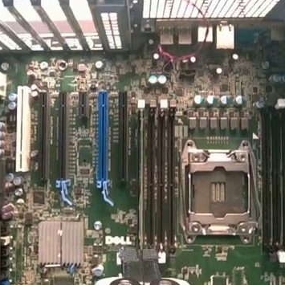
Where along the depth axis is pixel (189, 15), counting from the camera? Roughly is fine. Use a full sentence.
=> The estimated depth of pixel (189, 15) from the camera is 29 cm.
Along the viewing direction, how far away is pixel (111, 111)? Roughly is fine. Use a full sentence.
=> Along the camera's viewing axis, pixel (111, 111) is 33 cm out.
closer one? the CPU socket near (219, 191) / pixel (73, 31)
Use a full sentence.
=> For the CPU socket near (219, 191) versus pixel (73, 31), closer to the camera is pixel (73, 31).
From where this photo was taken, how far away is pixel (62, 230)? Roughly is fine. Use a full sentence.
=> The camera sees pixel (62, 230) at a depth of 31 cm.
Guess how far pixel (153, 224) is from the lens. Roughly is fine. Use a full sentence.
=> Looking through the camera, pixel (153, 224) is about 32 cm away.
